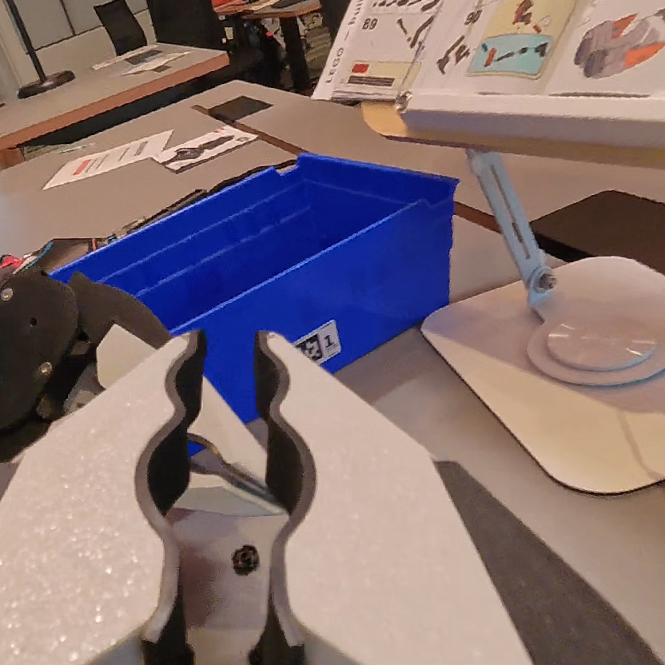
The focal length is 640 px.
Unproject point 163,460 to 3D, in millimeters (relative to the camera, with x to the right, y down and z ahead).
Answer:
(-27, 20, 95)

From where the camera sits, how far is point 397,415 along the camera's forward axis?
445 mm

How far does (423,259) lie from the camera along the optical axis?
50.8cm

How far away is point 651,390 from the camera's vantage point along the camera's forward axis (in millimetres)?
416

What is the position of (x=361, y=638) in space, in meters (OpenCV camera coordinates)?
(0.003, 0.033, 0.067)

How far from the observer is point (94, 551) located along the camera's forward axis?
0.239ft

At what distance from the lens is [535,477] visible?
376 millimetres

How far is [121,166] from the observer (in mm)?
1368

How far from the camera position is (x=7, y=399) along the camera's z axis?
24.9cm

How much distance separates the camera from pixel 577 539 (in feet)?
1.097

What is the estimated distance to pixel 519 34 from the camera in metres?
0.378
